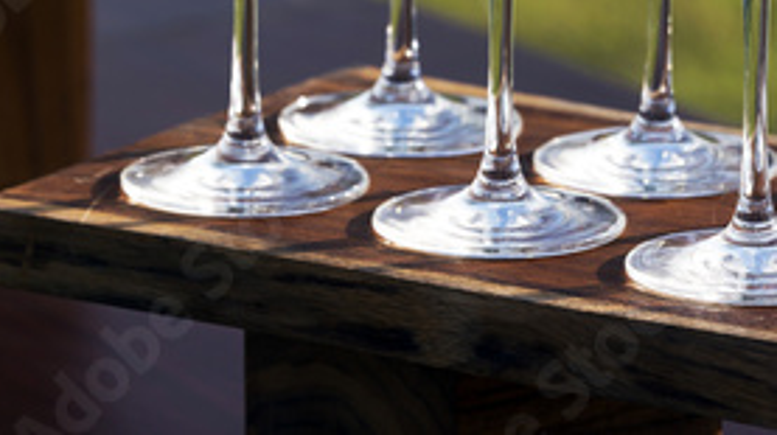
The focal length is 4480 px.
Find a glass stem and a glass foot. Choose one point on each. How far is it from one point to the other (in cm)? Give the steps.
Glass stem: pixel (500, 71), depth: about 129.3 cm
Glass foot: pixel (497, 223), depth: about 129.4 cm
Difference across the image: about 4.4 cm
Depth difference = 129.4 - 129.3 = 0.1 cm
Straight-line distance = sqrt(difference across the image^2 + depth difference^2) = sqrt(4.4^2 + 0.1^2) = 4.4 cm
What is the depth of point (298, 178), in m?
1.338
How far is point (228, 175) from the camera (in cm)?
134.1
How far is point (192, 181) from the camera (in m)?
1.340
